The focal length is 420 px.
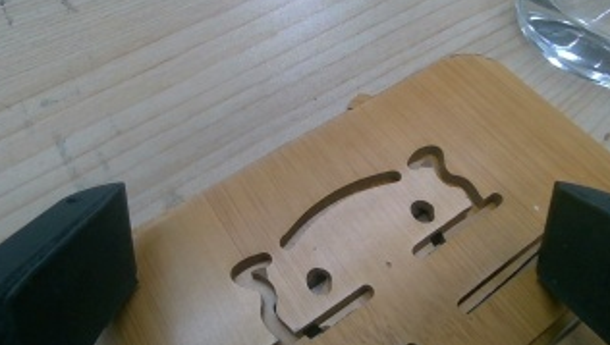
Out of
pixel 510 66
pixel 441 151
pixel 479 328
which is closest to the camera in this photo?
pixel 479 328

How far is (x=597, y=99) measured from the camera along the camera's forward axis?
5.38 inches

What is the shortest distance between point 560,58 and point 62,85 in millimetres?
166

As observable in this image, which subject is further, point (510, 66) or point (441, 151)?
point (510, 66)

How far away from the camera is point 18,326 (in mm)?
54

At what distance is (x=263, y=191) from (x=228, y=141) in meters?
0.023

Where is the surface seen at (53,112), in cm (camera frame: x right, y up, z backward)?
(-7.9, 1.9, -12.8)

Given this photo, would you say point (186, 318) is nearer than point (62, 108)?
Yes

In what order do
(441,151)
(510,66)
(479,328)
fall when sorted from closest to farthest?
(479,328), (441,151), (510,66)

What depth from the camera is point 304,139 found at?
0.119 meters

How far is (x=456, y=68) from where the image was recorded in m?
0.131

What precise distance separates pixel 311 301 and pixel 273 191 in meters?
0.030

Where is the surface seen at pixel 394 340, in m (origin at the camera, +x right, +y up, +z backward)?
(0.019, -0.036, -0.091)

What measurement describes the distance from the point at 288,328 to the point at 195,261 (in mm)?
28

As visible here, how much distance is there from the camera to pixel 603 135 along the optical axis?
0.129m

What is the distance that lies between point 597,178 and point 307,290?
0.266ft

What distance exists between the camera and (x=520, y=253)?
101 mm

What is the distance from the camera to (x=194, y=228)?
10.5 centimetres

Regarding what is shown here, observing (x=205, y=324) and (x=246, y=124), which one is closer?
(x=205, y=324)

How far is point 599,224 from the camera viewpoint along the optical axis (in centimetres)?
7.1

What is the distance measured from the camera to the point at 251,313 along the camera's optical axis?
94mm

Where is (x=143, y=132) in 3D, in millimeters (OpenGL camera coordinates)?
(-49, 12, -126)

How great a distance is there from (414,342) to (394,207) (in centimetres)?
3.2
